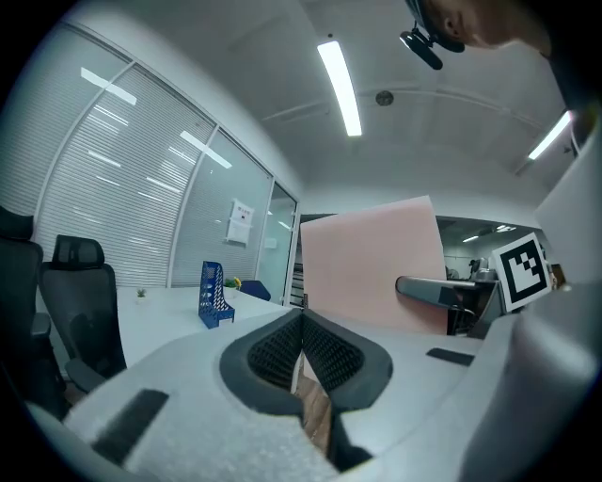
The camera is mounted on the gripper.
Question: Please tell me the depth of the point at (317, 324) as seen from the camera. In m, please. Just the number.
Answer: 0.09

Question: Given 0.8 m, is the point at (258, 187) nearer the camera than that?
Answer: No.

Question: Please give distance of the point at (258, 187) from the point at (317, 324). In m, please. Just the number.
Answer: 2.02

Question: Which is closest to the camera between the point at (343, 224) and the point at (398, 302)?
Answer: point at (398, 302)

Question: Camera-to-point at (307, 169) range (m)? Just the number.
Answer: 3.20

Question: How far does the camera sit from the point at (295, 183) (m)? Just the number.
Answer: 2.76

